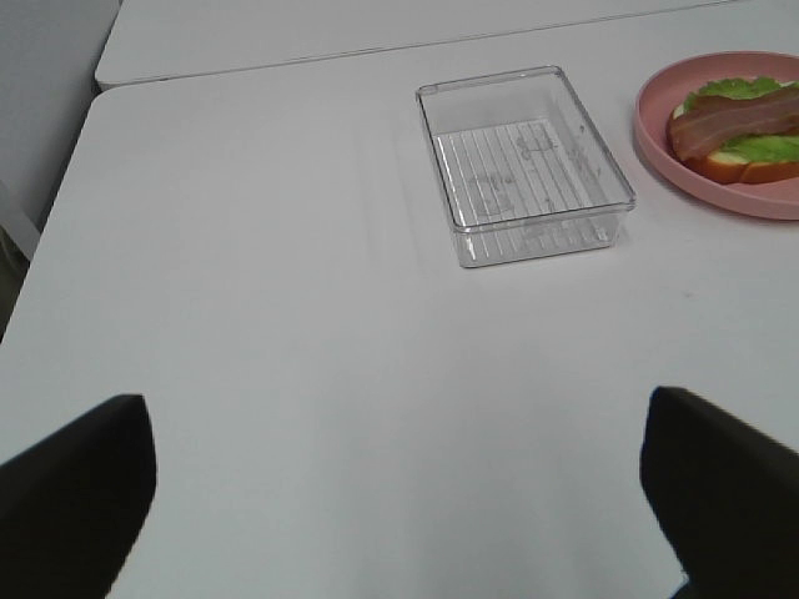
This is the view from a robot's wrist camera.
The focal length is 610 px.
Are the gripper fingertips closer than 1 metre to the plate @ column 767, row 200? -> Yep
